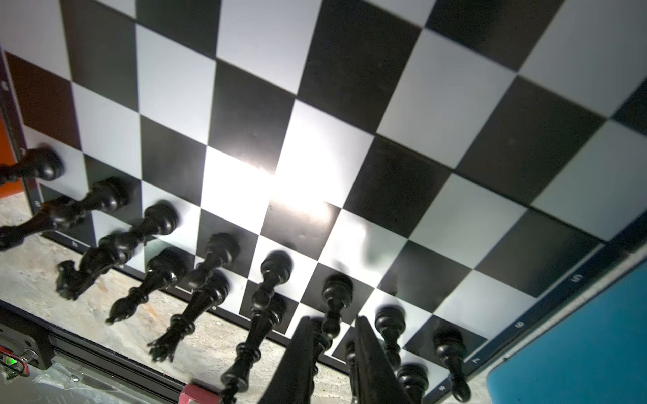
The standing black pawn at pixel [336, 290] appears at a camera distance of 11.3 cm.
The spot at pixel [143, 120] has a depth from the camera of 9.8 cm.
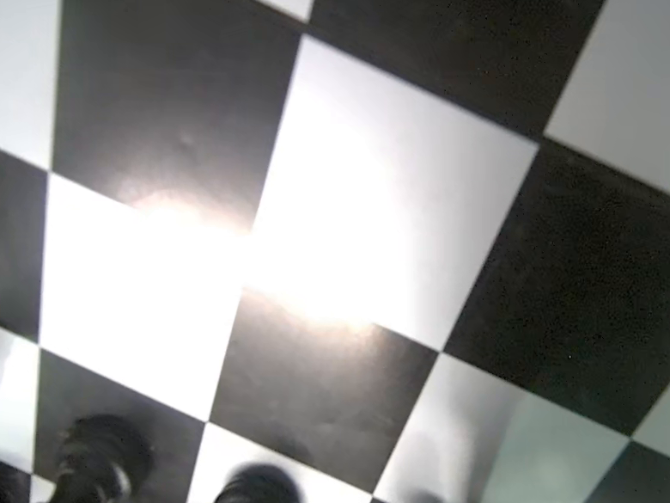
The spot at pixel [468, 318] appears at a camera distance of 8.2 cm.
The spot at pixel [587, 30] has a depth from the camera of 6.5 cm.
